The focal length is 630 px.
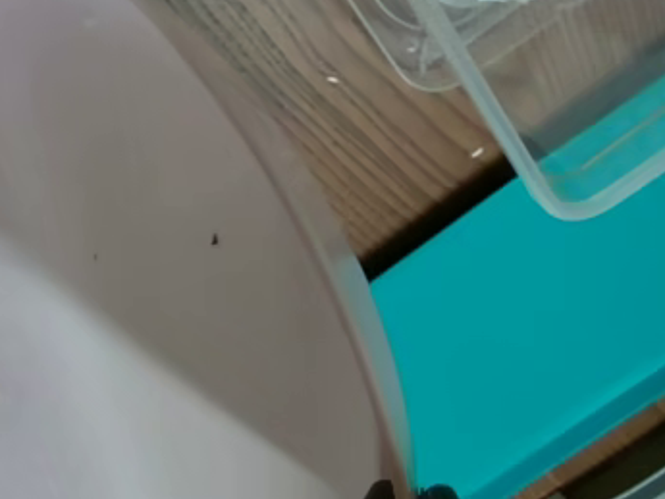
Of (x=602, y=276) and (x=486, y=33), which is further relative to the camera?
(x=602, y=276)

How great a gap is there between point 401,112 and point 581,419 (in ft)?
1.110

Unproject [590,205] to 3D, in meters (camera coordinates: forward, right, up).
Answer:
(0.181, 0.077, 0.013)

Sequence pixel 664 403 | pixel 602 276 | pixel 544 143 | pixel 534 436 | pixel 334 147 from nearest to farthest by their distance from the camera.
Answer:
pixel 334 147, pixel 544 143, pixel 602 276, pixel 534 436, pixel 664 403

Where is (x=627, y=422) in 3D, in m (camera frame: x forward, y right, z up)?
(0.523, 0.263, -0.155)

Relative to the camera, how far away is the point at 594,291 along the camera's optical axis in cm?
38.4

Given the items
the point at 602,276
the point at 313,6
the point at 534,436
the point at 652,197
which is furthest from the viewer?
the point at 534,436

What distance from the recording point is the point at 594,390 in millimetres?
461

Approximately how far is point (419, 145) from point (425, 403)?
0.192 m

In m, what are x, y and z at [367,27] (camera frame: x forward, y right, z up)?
(0.241, 0.014, 0.083)

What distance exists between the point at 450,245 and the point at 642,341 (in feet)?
0.741

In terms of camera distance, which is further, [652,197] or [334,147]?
[652,197]

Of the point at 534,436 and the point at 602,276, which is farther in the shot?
the point at 534,436

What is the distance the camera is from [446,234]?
0.303 metres

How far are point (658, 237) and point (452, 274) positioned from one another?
14.8cm

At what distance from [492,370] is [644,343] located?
0.443 feet

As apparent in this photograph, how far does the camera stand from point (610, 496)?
541 mm

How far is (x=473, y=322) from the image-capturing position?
36.2 cm

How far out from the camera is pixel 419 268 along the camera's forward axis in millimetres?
315

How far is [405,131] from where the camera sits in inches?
10.79

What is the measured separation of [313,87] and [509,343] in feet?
0.719

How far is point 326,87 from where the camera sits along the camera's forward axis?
0.252 metres

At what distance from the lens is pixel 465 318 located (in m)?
0.358
